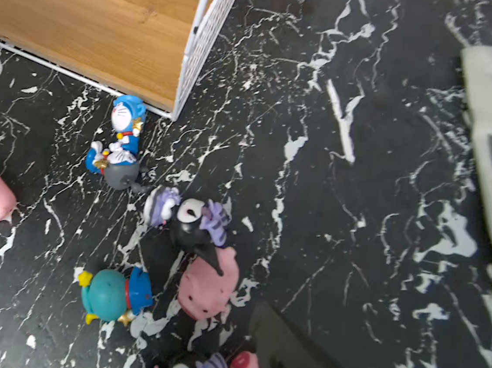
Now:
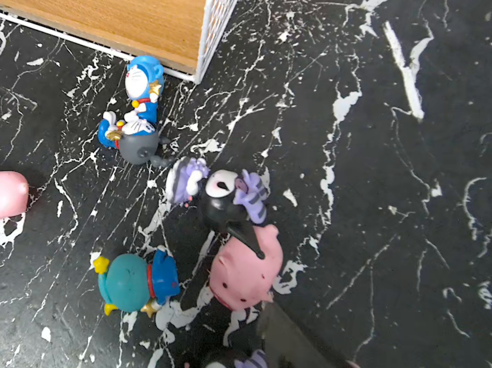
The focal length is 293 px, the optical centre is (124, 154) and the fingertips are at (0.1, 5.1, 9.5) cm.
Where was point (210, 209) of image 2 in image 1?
[180, 232]
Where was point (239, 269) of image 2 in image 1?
[202, 284]
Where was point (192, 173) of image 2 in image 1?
[167, 200]
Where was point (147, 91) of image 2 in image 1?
[131, 126]
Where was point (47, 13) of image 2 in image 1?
[42, 46]
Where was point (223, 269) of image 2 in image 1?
[189, 284]
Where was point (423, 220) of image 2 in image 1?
[350, 247]
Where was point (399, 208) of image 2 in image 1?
[332, 236]
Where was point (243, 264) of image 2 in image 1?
[206, 280]
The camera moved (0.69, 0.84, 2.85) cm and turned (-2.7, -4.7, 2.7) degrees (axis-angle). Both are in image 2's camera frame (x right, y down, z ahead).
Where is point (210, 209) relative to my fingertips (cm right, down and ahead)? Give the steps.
Match in image 1: (180, 232)
Lens distortion: small
Corrected for the turn = (180, 232) rotated by (2.7, 4.7, -2.7) degrees = (208, 215)
Disparity in y = 215 - 209 = 6 px, too small to triangulate
Depth ≈ 16.9 cm
Right of the camera ≈ 5.0 cm
Down from the camera ≈ 3.0 cm
Offset = (right, down, depth) - fingertips = (5.0, 3.0, 16.9) - (0.1, 5.1, 9.5) = (4.9, -2.1, 7.4) cm
Between the fingers? no
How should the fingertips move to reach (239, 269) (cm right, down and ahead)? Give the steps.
Match in image 1: (202, 284)
Lens distortion: small
Corrected for the turn = (202, 284) rotated by (2.7, 4.7, -2.7) degrees = (232, 267)
Disparity in x = 232 - 239 = -7 px, too small to triangulate
Depth ≈ 16.0 cm
Right of the camera ≈ 6.3 cm
Down from the camera ≈ 5.9 cm
Offset = (right, down, depth) - fingertips = (6.3, 5.9, 16.0) - (0.1, 5.1, 9.5) = (6.2, 0.8, 6.5) cm
Between the fingers? no
